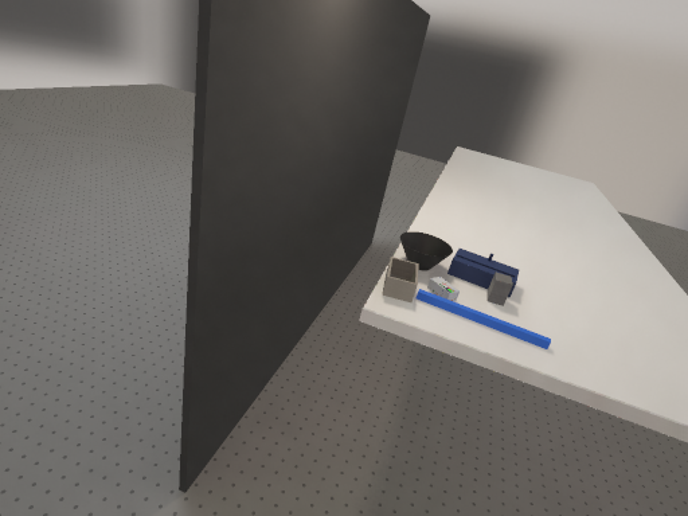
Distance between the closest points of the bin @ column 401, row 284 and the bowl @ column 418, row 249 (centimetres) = 2.6
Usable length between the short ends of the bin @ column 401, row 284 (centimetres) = 7.7
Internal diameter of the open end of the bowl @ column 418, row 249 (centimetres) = 11.1
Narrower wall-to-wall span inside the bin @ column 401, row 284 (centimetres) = 4.7
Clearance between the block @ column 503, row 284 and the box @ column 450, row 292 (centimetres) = 7.1
